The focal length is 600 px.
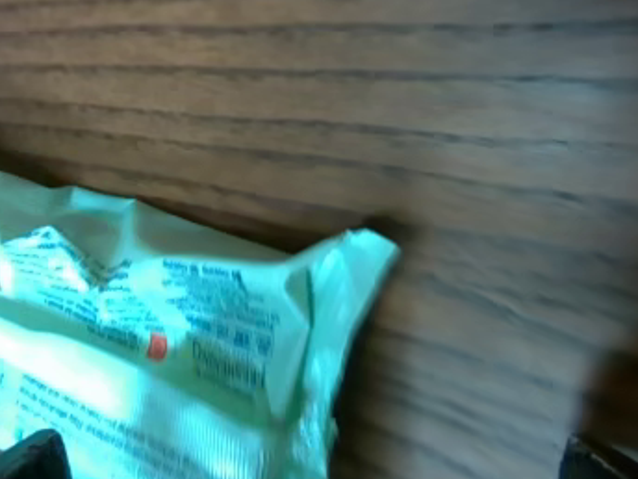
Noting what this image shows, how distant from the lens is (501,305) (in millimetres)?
102

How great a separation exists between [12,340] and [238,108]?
0.227 feet

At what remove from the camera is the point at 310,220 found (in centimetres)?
11.6

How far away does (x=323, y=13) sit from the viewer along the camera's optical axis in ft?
0.336

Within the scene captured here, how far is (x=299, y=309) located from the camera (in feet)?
0.331

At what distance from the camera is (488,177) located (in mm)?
97

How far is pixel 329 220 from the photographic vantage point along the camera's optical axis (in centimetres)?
11.4

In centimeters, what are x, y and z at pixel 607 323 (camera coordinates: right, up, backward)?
(4.5, -1.3, -9.5)

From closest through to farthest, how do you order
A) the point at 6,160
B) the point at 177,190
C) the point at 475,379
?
the point at 475,379 < the point at 177,190 < the point at 6,160

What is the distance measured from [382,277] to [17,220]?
0.269ft

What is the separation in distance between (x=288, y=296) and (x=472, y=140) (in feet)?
0.128

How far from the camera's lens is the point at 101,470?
0.118 m

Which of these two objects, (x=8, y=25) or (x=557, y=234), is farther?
(x=8, y=25)

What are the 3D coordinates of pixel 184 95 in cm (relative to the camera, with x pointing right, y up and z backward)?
(-2.7, 2.9, -12.2)

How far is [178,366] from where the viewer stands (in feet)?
0.362

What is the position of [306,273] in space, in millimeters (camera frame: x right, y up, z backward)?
(-2, -6, -101)

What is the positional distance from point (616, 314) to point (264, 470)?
6.3 cm

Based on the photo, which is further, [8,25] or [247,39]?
[8,25]

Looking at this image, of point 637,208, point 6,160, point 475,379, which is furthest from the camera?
point 6,160

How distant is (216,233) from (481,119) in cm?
5.9

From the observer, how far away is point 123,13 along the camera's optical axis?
0.123 meters
